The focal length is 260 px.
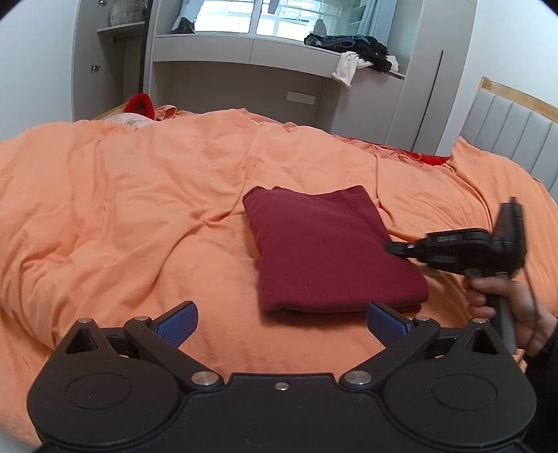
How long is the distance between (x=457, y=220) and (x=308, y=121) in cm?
208.9

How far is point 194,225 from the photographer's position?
36.0cm

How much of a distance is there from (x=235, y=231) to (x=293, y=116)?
7.183ft

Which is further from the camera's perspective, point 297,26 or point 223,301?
point 297,26

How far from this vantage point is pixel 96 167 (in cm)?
46.2

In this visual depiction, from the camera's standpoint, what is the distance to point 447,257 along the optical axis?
0.29m

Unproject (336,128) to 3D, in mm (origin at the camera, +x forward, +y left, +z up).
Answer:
(1868, -412, 886)

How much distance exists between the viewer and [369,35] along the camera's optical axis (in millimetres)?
1728

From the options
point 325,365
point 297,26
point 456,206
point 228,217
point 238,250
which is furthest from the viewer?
point 297,26

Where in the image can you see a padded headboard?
(516, 128)

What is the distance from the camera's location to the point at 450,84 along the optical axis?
1.58 m

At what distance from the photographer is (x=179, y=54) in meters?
1.36

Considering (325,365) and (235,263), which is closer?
(325,365)

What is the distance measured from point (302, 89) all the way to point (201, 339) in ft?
7.87

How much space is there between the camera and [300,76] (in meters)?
2.01

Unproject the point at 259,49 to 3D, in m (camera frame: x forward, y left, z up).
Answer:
(1.423, 0.159, 1.323)

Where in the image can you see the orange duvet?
[139, 194]

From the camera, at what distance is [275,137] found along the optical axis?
713mm

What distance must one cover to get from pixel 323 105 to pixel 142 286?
224.2 cm
